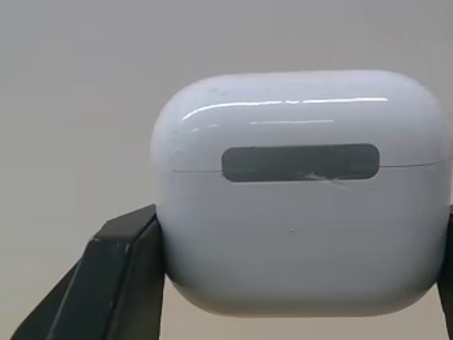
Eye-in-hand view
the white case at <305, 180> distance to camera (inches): 3.2
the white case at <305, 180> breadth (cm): 4.6
